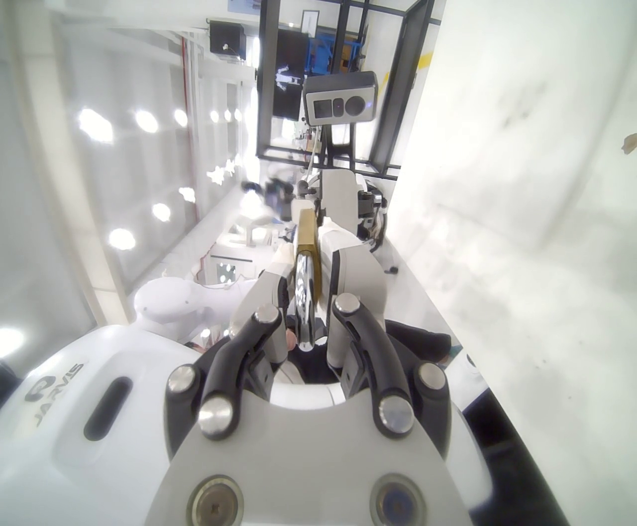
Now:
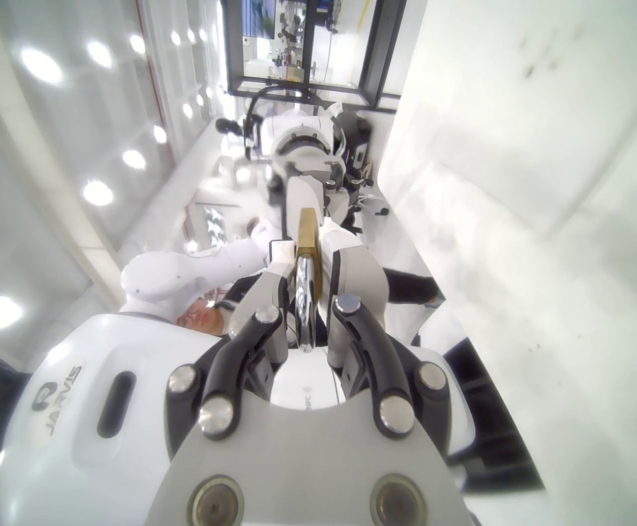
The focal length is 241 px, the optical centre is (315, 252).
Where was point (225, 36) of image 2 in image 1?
[258, 112]
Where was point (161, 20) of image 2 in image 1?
[203, 100]
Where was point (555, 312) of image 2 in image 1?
[556, 322]
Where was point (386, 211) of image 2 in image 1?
[395, 270]
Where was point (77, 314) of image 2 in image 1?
hidden
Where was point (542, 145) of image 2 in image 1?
[523, 176]
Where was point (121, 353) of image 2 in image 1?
[123, 359]
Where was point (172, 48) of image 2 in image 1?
[210, 123]
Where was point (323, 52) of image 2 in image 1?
[339, 133]
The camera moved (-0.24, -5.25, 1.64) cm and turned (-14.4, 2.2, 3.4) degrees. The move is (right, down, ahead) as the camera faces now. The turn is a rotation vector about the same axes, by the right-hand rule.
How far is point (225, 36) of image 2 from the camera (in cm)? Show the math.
In image 1: (258, 112)
Lens distortion: too large to triangulate
Depth by eye ~ 89.6 cm
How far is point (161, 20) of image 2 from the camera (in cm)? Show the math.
In image 1: (203, 100)
Lens distortion: too large to triangulate
Depth by eye ~ 360.3 cm
